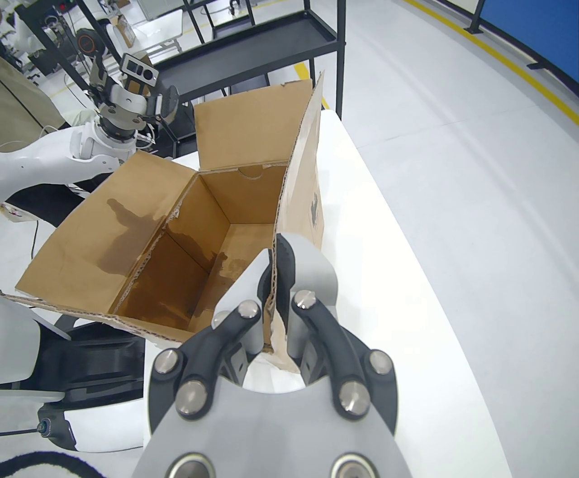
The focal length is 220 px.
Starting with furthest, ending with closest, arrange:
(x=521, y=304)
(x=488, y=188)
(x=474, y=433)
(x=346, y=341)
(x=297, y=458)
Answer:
(x=488, y=188) → (x=521, y=304) → (x=474, y=433) → (x=346, y=341) → (x=297, y=458)

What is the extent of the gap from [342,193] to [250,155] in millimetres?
247

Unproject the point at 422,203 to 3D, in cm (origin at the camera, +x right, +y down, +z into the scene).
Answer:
(72.2, -19.7, 110.8)

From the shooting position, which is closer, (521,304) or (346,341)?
(346,341)

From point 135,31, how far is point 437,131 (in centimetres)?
229.1

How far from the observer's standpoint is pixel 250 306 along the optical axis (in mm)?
85

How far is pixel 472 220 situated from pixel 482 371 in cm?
66.5

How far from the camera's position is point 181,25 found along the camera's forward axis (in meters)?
1.404

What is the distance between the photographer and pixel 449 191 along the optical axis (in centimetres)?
111.1

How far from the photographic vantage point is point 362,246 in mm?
446

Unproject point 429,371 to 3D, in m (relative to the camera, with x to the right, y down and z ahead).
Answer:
(0.236, 0.207, 0.344)

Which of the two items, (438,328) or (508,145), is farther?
(508,145)

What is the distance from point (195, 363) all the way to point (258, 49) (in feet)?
3.191

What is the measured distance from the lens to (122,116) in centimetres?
30.8

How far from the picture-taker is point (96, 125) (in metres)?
0.348

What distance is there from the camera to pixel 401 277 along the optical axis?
0.409m

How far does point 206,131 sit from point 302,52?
556 mm

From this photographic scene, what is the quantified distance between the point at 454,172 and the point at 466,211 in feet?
0.821

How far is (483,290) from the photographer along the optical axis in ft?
2.978

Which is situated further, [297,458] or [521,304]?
[521,304]

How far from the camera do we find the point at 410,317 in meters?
0.380

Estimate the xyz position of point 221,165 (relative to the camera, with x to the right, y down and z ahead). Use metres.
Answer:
(-0.108, -0.133, 0.381)

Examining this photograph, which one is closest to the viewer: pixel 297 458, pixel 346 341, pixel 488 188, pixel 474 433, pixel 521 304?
pixel 297 458
